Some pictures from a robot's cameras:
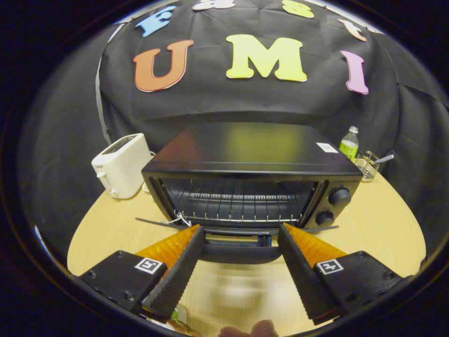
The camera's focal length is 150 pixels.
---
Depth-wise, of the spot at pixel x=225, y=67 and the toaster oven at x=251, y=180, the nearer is the toaster oven at x=251, y=180.
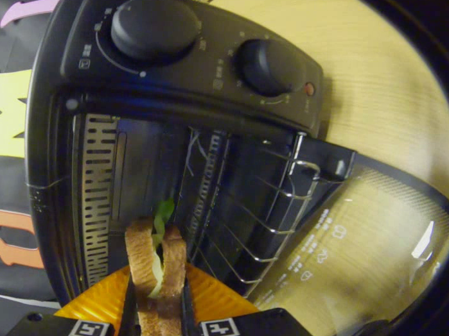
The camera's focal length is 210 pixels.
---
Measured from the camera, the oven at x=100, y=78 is 2.5 in away.
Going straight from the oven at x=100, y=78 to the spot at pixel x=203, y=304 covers 4.9 in.
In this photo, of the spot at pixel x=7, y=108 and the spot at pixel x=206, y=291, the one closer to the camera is the spot at pixel x=206, y=291.
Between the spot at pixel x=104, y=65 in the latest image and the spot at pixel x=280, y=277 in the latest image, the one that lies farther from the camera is the spot at pixel x=280, y=277 in the latest image.
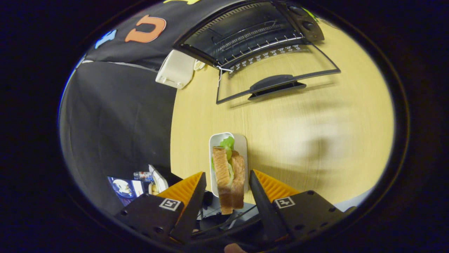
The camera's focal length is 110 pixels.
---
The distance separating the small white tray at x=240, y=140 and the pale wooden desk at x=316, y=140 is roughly 5.0 in.
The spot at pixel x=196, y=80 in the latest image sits 16.9 in from the camera.
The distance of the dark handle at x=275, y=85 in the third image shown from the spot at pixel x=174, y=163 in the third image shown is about 18.4 in.
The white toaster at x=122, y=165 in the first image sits 13.9 in from the camera.
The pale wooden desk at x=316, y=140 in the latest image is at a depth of 5.0 in.
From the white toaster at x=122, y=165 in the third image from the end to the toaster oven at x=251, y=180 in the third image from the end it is 14.6 in.
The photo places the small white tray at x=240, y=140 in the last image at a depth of 7.7 in.
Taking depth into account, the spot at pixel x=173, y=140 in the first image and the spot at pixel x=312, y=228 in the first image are 13.1 in apart.
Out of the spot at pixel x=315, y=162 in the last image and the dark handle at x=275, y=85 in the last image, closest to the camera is the spot at pixel x=315, y=162 in the last image.
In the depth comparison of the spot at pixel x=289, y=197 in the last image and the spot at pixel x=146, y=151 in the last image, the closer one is the spot at pixel x=289, y=197 in the last image.
